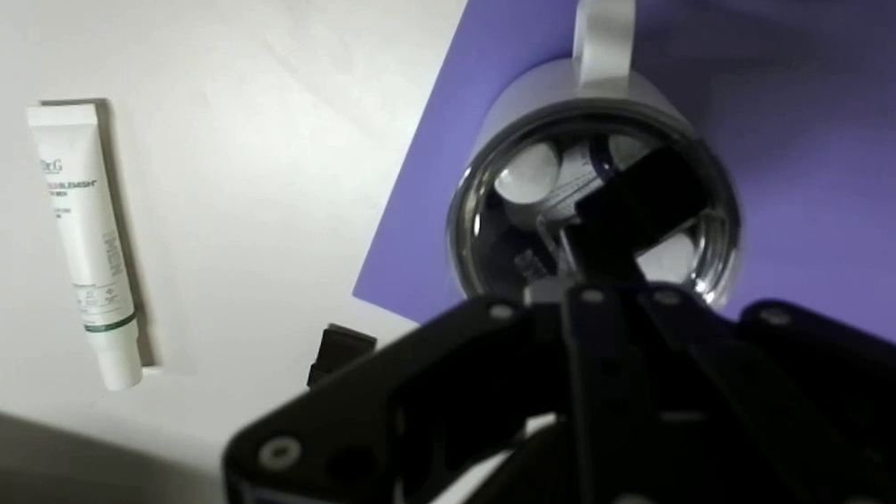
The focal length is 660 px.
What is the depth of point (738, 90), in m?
0.27
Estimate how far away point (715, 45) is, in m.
0.27
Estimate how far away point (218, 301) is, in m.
0.33
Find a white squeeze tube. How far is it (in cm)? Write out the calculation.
Pixel: (66, 132)
Edge pixels: (60, 105), (114, 389)
Size in pixels = √((114 − 60)² + (389 − 105)²) = 289 px
Real size ≈ 14.2 cm
Depth = focal length × real size / size in pixels = 660 × 14.2 / 289 = 32.4 cm
